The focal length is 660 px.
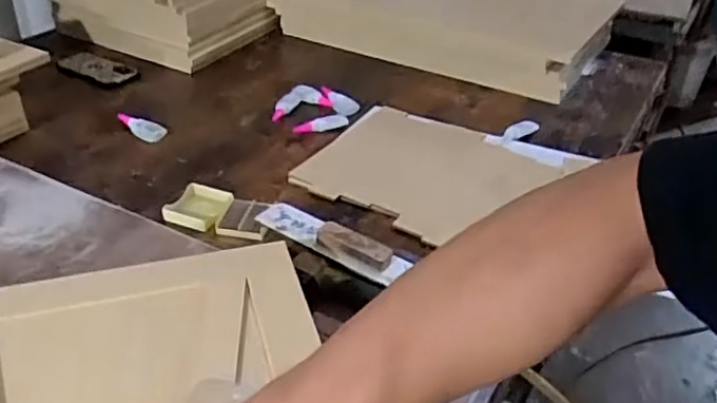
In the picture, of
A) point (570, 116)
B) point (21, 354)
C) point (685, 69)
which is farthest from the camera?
point (685, 69)

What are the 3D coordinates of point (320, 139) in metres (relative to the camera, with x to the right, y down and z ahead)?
(-0.067, -0.108, 1.149)

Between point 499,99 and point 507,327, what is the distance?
96.7cm

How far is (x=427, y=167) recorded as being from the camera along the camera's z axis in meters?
1.09

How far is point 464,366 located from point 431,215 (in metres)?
0.73

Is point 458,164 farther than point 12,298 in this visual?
Yes

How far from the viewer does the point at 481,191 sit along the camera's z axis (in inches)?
41.84

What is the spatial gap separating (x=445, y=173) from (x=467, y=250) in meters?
0.75

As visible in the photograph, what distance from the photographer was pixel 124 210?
3.148 ft

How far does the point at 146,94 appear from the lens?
125.2 cm

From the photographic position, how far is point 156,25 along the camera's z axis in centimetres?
128.6

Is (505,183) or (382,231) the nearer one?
(382,231)

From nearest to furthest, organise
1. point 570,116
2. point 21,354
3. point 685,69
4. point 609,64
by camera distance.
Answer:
point 21,354, point 570,116, point 609,64, point 685,69

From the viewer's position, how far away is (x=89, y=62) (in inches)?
52.18

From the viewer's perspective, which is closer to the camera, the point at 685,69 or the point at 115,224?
the point at 115,224

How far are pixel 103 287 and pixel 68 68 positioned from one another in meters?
0.78

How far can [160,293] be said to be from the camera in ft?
2.19

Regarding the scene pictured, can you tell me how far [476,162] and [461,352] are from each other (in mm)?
793

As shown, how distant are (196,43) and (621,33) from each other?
164.3cm

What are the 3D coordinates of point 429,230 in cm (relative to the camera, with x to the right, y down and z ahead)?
(11.2, 4.6, 103.3)

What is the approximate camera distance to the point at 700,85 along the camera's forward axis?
103.18 inches

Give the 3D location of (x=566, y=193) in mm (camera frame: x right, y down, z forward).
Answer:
(109, -4, 346)

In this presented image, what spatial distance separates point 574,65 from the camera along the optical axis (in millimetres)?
1306
